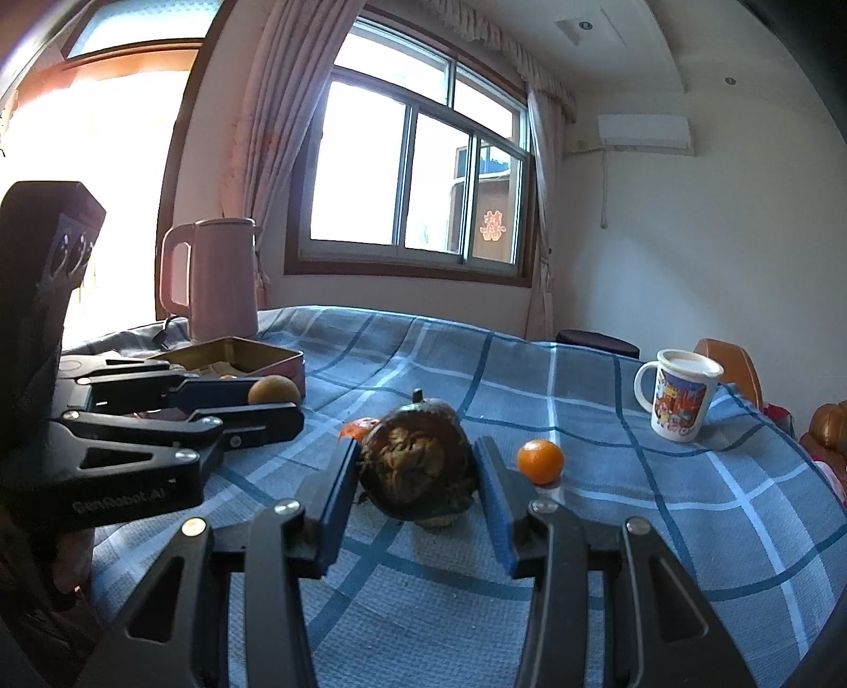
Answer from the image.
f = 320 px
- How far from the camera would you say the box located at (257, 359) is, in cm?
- 38.7 cm
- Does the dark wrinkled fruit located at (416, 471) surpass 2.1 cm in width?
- yep
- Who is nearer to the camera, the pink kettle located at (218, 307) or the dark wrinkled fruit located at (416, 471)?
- the dark wrinkled fruit
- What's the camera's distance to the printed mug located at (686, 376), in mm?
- 271 mm
